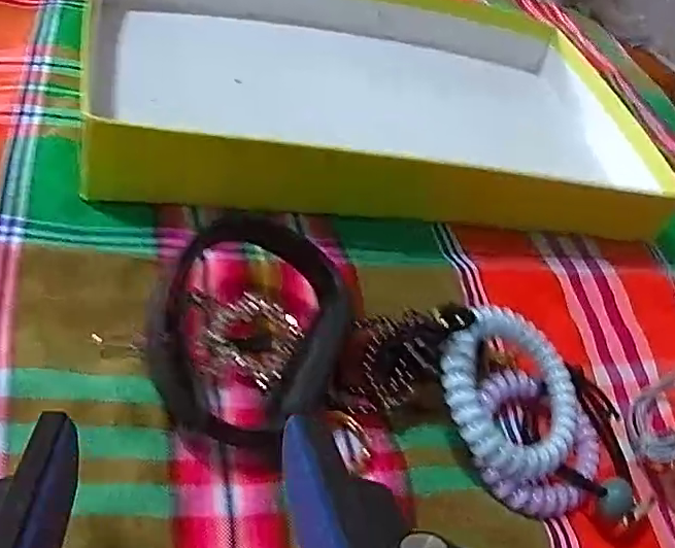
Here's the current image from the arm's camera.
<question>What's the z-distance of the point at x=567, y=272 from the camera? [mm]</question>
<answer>261</answer>
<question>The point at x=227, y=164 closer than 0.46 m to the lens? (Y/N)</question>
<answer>Y</answer>
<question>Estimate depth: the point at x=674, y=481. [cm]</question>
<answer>21.0</answer>
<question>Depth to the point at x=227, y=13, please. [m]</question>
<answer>0.303</answer>
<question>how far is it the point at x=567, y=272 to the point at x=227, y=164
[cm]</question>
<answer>15.2</answer>
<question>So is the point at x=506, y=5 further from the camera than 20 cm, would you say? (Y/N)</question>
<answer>Y</answer>
